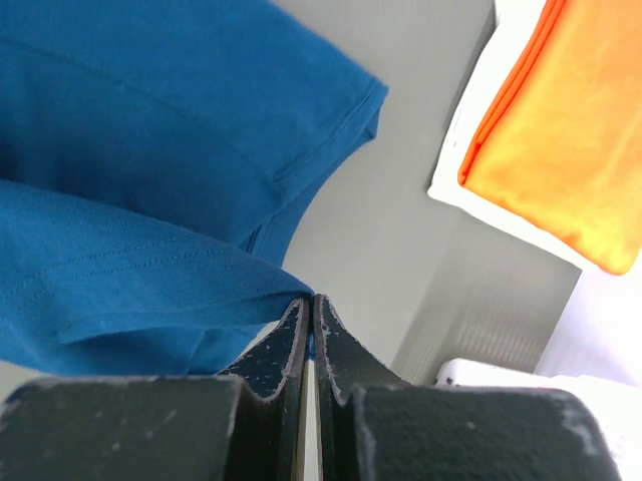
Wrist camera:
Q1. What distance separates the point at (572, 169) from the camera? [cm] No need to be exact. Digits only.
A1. 32

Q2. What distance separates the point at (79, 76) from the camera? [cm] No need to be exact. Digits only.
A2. 19

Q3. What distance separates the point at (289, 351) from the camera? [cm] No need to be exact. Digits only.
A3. 9

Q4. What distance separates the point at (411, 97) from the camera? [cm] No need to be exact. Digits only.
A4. 29

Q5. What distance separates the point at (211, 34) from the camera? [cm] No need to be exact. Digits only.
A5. 22

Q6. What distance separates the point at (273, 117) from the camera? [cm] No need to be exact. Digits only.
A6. 24

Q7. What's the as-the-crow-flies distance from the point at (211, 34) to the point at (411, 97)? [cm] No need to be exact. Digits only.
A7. 15

